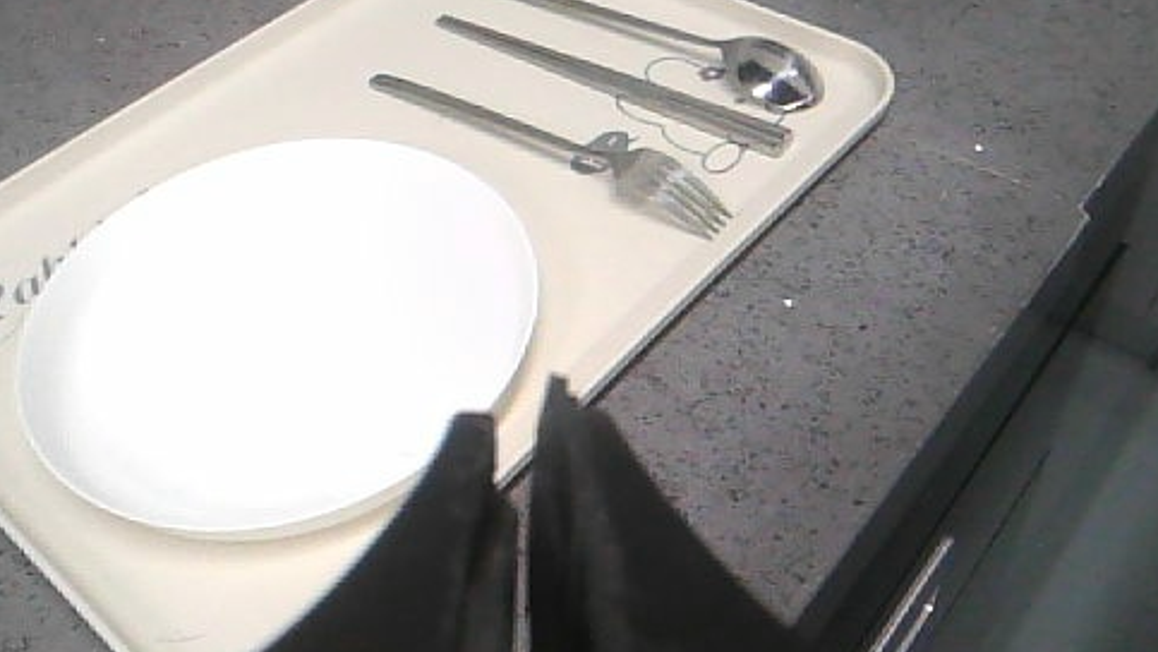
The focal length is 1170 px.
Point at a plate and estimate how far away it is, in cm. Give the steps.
Location: (252, 355)
Endpoints: (22, 337), (528, 337)
Size in pixels = 528 − 22 = 506 px
True size ≈ 18.1 cm
Distance from the camera = focal length × true size / size in pixels = 1170 × 18.1 / 506 = 41.9 cm
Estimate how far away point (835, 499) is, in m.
0.37
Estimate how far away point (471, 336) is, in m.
0.42
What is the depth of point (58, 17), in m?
0.62
